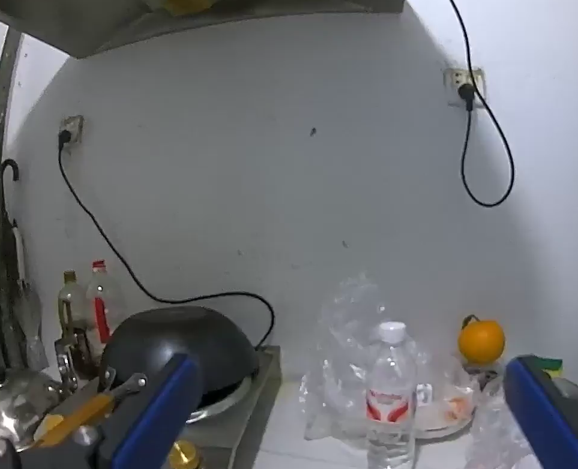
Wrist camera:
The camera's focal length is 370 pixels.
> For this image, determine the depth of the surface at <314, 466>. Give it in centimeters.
about 46.0 cm
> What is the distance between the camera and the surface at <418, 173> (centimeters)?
about 71.8 cm
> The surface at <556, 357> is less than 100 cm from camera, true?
yes
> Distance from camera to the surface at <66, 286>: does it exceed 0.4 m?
yes
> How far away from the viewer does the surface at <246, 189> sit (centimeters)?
about 78.4 cm
